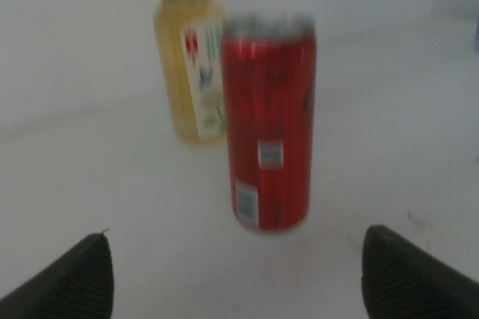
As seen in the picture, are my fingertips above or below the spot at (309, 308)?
above
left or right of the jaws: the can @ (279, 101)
right
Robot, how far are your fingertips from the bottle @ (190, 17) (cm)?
~27.8 centimetres
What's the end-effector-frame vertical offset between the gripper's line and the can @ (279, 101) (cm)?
1.9 centimetres up
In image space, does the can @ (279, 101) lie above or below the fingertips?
above
